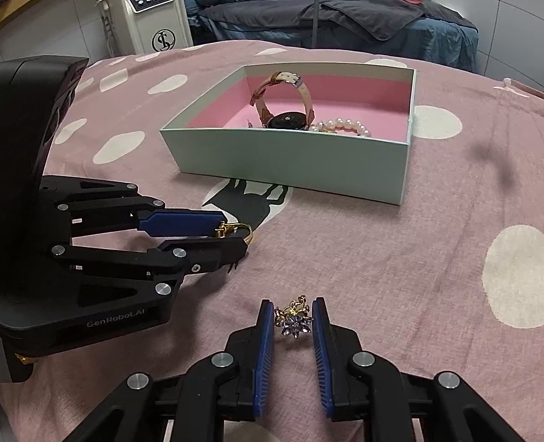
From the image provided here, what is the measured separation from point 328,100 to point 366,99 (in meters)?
0.04

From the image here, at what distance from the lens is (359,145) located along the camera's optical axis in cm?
15.1

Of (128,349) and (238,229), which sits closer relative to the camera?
(128,349)

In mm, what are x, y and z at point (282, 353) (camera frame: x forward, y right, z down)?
(122, 4, 62)

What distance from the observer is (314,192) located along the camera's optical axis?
19.7 centimetres

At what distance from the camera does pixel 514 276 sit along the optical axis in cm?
11.2

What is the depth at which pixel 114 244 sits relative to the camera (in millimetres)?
194

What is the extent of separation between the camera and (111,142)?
30.5cm

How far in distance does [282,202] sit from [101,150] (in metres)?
0.26

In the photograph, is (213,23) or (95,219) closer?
(95,219)

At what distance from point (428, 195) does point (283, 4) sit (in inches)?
51.57

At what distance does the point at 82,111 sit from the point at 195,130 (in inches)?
16.03

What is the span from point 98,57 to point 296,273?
6.638 ft

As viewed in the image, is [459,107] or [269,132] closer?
[269,132]

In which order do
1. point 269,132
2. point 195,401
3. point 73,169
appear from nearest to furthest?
point 195,401
point 269,132
point 73,169

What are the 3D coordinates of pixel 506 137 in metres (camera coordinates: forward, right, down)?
(0.192, 0.225, -0.086)

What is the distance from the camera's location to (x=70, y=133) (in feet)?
1.20

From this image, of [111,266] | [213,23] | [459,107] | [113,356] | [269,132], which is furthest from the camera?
[213,23]

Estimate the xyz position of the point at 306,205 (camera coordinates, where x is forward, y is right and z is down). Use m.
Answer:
(0.188, 0.023, -0.011)

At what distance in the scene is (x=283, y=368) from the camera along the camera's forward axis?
11.6cm

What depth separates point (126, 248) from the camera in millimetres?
190

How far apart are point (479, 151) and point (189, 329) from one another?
0.850 feet

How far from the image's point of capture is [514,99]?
219 millimetres
